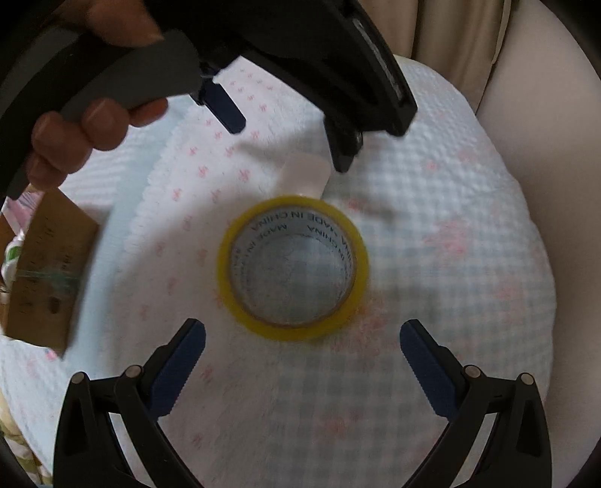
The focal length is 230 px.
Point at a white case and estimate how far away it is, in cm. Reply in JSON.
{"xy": [304, 175], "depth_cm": 20.3}
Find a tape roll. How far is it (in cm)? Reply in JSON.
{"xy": [293, 267], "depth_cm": 17.5}
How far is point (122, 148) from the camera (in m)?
0.251
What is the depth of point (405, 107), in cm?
6.9
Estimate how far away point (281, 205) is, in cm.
15.0
